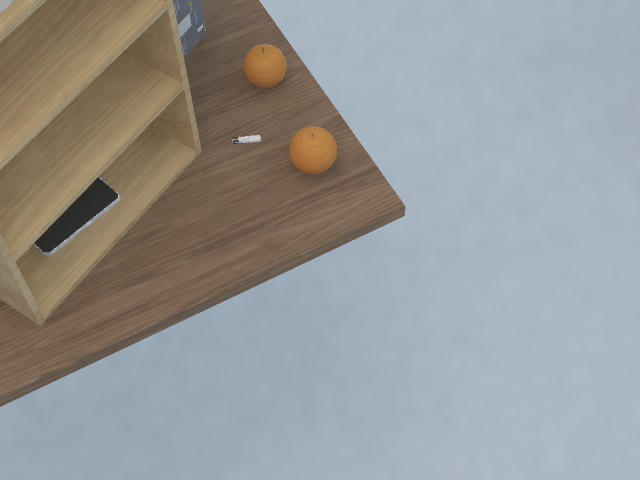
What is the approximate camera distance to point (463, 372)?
96.06 inches

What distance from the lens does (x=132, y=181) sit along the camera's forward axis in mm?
1598

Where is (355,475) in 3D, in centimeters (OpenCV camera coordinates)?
(7.9, 52.3, 231.3)

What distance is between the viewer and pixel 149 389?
95.79 inches

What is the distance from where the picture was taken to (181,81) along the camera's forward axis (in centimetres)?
148.6

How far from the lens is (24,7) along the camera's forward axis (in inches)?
44.55

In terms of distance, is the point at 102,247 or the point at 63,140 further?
the point at 102,247

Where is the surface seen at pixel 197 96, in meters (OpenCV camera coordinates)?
(-0.200, -0.234, 1.700)

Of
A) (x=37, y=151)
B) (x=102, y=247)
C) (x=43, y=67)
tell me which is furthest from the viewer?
(x=102, y=247)

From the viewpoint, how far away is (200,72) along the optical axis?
1.727m

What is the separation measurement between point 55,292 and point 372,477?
1054mm

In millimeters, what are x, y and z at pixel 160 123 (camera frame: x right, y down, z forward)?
(-249, -182, 1627)

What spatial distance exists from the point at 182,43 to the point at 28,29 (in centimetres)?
41.6

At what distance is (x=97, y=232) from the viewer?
1549mm

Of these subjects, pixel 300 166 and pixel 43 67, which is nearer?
pixel 43 67

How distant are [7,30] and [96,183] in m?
0.486

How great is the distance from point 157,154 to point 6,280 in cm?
33.7

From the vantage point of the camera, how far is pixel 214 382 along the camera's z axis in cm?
243.9

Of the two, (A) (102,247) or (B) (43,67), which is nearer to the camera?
(B) (43,67)

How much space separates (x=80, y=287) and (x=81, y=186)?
0.604 feet

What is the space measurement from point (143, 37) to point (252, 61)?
0.245 meters

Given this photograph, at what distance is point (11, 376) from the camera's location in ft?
4.722

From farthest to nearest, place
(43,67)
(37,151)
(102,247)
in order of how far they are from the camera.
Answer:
(102,247), (37,151), (43,67)
